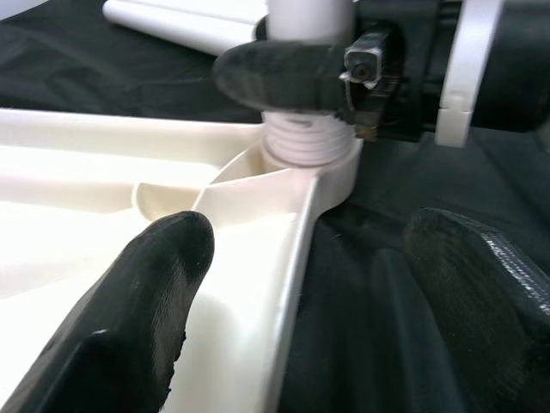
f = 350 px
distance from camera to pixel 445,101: 118mm
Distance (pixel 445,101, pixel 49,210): 229mm
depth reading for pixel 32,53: 418mm
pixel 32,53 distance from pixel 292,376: 477mm
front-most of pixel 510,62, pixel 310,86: Pixel 510,62
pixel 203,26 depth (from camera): 355mm
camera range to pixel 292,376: 153mm
